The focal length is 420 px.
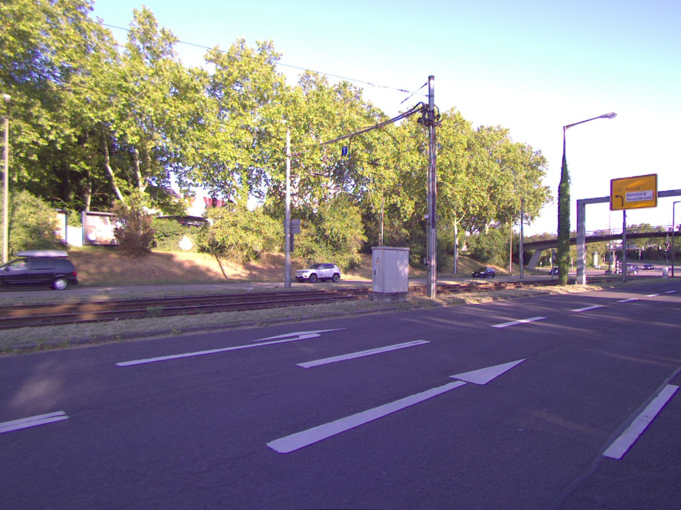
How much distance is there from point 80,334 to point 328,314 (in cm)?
563

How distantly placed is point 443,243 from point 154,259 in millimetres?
49959

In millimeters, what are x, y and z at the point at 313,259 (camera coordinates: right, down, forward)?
(-2839, 471, 44396)

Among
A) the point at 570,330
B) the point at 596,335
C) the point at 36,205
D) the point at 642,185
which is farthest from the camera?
the point at 36,205

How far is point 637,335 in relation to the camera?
29.0 ft

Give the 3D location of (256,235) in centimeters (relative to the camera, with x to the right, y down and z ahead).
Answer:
(-754, -168, 3745)

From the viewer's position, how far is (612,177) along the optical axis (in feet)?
89.4

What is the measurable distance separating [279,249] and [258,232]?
11248 millimetres

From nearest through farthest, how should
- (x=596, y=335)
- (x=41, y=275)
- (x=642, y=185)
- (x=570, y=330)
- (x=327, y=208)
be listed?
1. (x=596, y=335)
2. (x=570, y=330)
3. (x=41, y=275)
4. (x=642, y=185)
5. (x=327, y=208)

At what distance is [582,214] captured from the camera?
2890cm

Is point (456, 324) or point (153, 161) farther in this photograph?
point (153, 161)

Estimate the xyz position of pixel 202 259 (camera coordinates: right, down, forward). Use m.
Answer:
(-12.34, 0.41, 37.45)

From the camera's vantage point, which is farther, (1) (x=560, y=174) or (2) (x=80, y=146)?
(2) (x=80, y=146)

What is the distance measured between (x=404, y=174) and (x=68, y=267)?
1799 inches

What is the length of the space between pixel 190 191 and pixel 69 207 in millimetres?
10107

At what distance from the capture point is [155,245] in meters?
40.4

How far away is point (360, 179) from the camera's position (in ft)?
171

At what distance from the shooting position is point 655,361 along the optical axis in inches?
261

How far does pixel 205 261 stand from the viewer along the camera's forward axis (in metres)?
37.3

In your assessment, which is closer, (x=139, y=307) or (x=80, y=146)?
(x=139, y=307)

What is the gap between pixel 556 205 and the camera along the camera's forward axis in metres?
26.7

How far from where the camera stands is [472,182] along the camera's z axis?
64.3 metres

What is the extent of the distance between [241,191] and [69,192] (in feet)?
47.9
